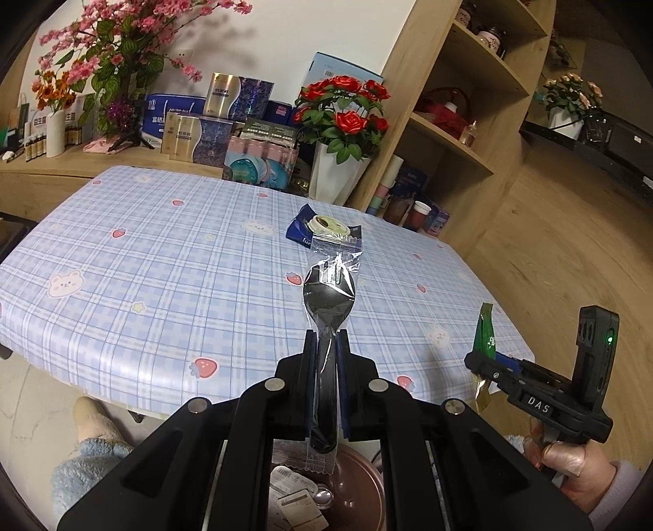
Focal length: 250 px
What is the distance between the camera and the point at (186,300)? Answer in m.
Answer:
0.290 meters
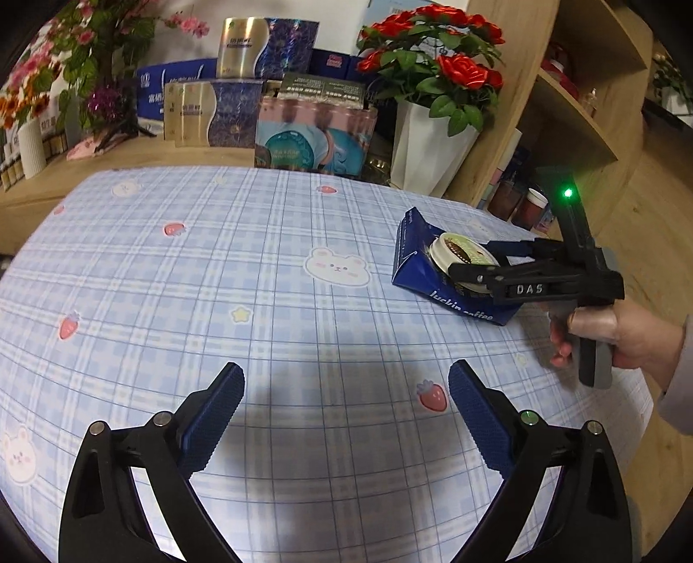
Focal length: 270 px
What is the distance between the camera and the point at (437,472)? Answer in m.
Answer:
0.148 meters
